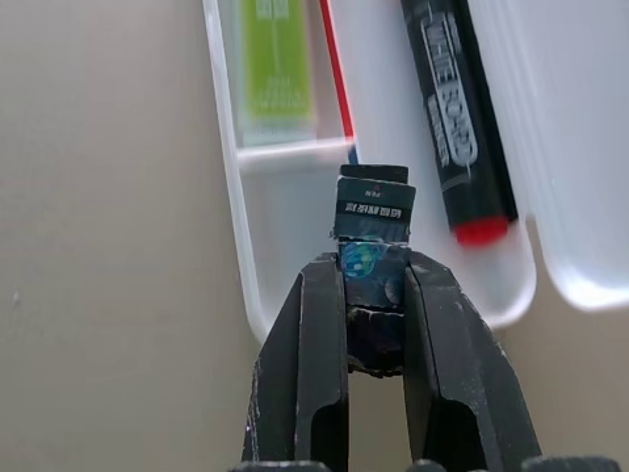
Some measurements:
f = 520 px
Input: what depth is the tiny dark bluish block seen at (373, 208) at
(Unit: cm) Tell me briefly.
Output: It's 11.3 cm away.
Input: Is point (395, 4) nearer the camera than point (87, 464), or is it the reverse? Tell me briefly.
Output: That's point (87, 464).
Input: Camera distance of point (192, 388) (cm)? Tell me briefly.
Output: Roughly 15.2 cm.
Input: How far back from the lens is point (481, 192) (cm)? Tell me briefly.
Output: Maybe 15.5 cm.
Input: please estimate depth for point (62, 88)
(Unit: cm) Tell me briefly.
Output: 17.0 cm.
Input: Between the tiny dark bluish block seen at (373, 208) and point (481, 192), how far is it (cm)? Tell me briefly.
Output: Roughly 5.7 cm.
